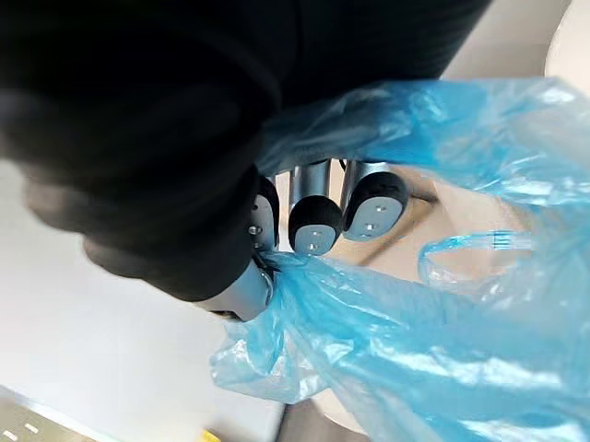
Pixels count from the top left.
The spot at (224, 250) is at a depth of 7.5 cm.
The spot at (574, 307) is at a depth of 15.7 cm.
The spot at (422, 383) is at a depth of 13.2 cm.
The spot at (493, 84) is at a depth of 9.0 cm.
